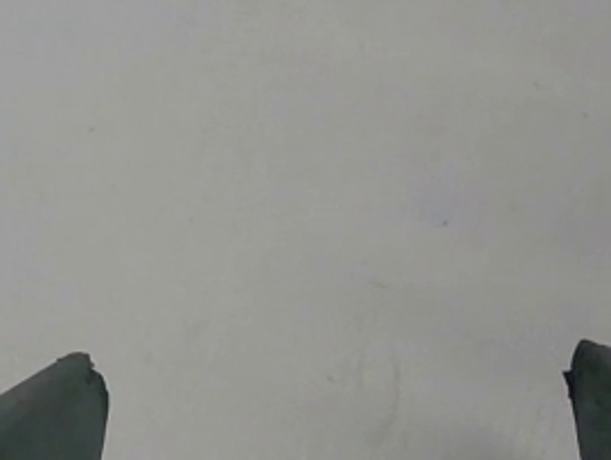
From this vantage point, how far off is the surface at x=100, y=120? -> Approx. 437 mm
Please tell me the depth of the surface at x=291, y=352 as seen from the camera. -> Approx. 367 mm
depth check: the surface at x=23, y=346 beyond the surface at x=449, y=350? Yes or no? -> Yes
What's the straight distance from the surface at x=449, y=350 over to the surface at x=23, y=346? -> Approx. 201 mm
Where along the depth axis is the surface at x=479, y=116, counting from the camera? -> Approx. 368 mm
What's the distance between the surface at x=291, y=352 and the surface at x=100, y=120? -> Approx. 158 mm
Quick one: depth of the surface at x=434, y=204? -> Approx. 364 mm
